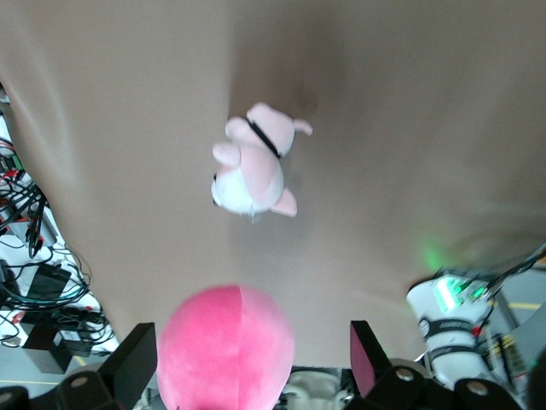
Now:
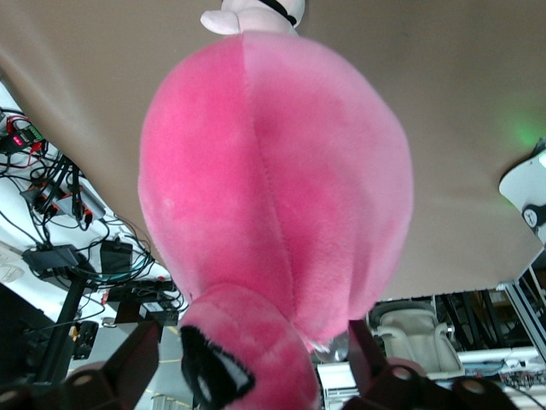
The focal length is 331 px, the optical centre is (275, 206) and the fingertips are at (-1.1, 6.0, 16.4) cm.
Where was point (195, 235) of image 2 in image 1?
[198, 386]
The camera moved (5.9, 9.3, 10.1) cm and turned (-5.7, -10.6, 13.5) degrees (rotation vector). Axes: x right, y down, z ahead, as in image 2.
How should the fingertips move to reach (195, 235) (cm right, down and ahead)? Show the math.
Match in image 1: (198, 386)
Lens distortion: small
With the camera's turn undone = (198, 386) rotated by (5.7, 10.6, -13.5) degrees = (300, 349)
Shift in y = 349 - 235 = 114 px
Pixels from centre = 349 - 206 = 143 px
Depth = (focal length * move down - pixels from centre * move ahead) / shift = (331 * 9.3 - 143 * 10.1) / 114 = (3078.3 - 1444.3) / 114 = 1634 / 114 = 14.3 cm
Right of the camera = (x - centre x) * depth / focal length = (195 - 275) * 14.3 / 331 = -3.5 cm
Down from the camera = (y - centre y) * depth / focal length = (235 - 206) * 14.3 / 331 = 1.3 cm
Offset = (right, down, depth) - fingertips = (-3.5, 1.3, 14.3) - (-1.1, 6.0, 16.4) = (-2.4, -4.7, -2.1) cm
Between the fingers? no
